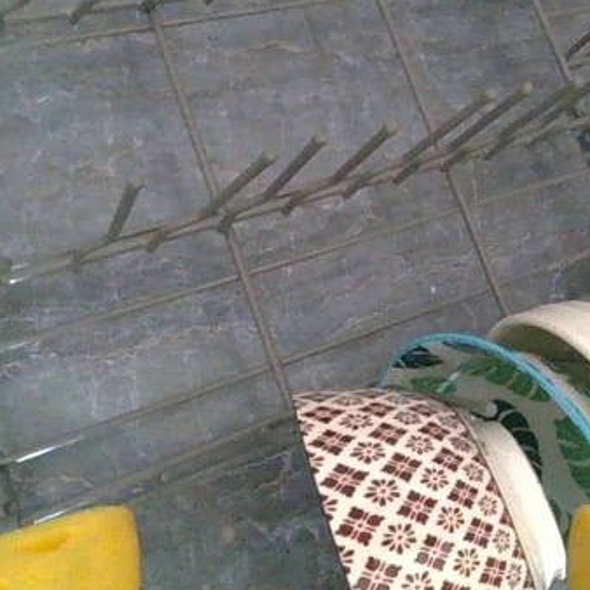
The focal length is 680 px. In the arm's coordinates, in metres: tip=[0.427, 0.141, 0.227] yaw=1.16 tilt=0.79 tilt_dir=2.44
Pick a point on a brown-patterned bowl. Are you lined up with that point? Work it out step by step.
Brown-patterned bowl: pixel (444, 576)
Spot straight below the gripper: (217, 506)
Offset right in the image ≈ 0.047 m
Offset up in the image ≈ -0.015 m
Image right, in the arm's axes = (cos(yaw), sin(yaw)) = (cos(1.16), sin(1.16)) = (0.399, 0.917)
Image up, in the arm's axes = (-sin(yaw), cos(yaw)) = (-0.917, 0.399)
Move = offset right · image right + offset up · image up = 0.047 · (0.399, 0.917) + (-0.015) · (-0.917, 0.399) = (0.033, 0.037) m
Target = tip + move = (0.427, 0.141) + (0.033, 0.037) = (0.460, 0.178) m
Length of the move = √(0.033² + 0.037²) = 0.050 m
Lined up (within 0.02 m)? 0.050 ≥ 0.02, so no
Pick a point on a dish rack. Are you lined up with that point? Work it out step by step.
Dish rack: pixel (107, 210)
Spot straight below the gripper: (217, 506)
Offset right in the image ≈ -0.056 m
Offset up in the image ≈ 0.126 m
Image right, in the arm's axes = (cos(yaw), sin(yaw)) = (cos(1.16), sin(1.16)) = (0.399, 0.917)
Image up, in the arm's axes = (-sin(yaw), cos(yaw)) = (-0.917, 0.399)
Move = offset right · image right + offset up · image up = -0.056 · (0.399, 0.917) + 0.126 · (-0.917, 0.399) = (-0.138, -0.001) m
Target = tip + move = (0.427, 0.141) + (-0.138, -0.001) = (0.289, 0.140) m
Length of the move = √((-0.138)² + (-0.001)²) = 0.138 m
Lined up (within 0.02 m)? 0.138 ≥ 0.02, so no
